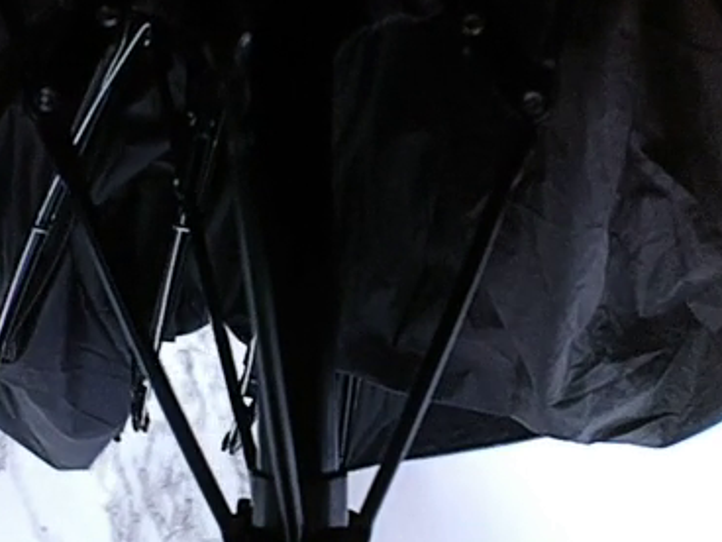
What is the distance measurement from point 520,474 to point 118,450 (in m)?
0.35

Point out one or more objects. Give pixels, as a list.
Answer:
- thin black shaft [273,275]
- ribs [462,313]

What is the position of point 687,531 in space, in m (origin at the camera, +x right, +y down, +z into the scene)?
(0.265, 0.207, 0.475)

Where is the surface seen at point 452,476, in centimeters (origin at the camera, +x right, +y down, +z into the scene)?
(8.8, 19.3, 61.8)

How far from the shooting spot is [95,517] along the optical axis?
0.50 m

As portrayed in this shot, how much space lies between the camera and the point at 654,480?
50.1cm

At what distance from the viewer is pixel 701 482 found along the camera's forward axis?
1.563 ft

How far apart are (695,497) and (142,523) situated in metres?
0.46

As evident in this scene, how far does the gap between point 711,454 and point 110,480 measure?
1.609 ft

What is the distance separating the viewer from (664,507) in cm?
49.1

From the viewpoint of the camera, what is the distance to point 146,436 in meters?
0.57

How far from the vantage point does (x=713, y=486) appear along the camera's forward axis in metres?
0.47

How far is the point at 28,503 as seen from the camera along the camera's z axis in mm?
457

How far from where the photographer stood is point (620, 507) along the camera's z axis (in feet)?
1.68
